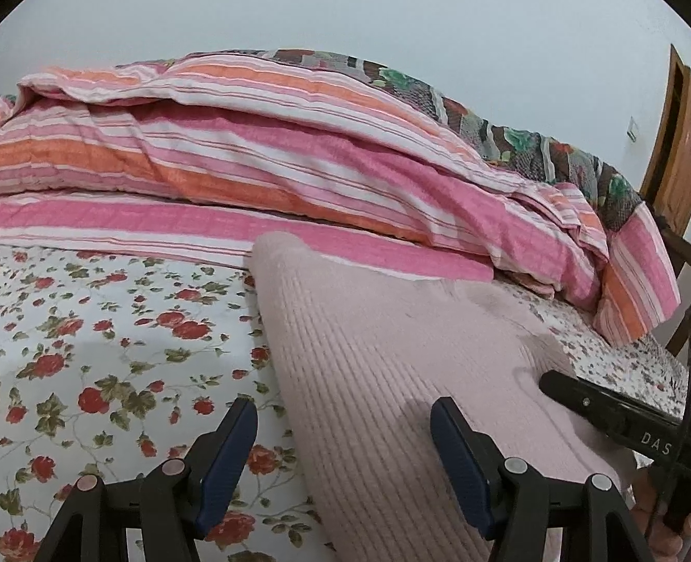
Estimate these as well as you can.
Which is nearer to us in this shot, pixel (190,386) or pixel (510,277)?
pixel (190,386)

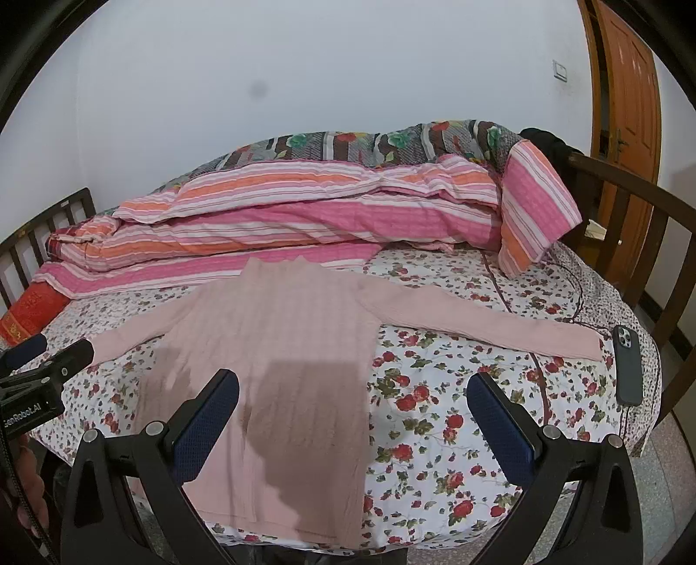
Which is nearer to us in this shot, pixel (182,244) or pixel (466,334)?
pixel (466,334)

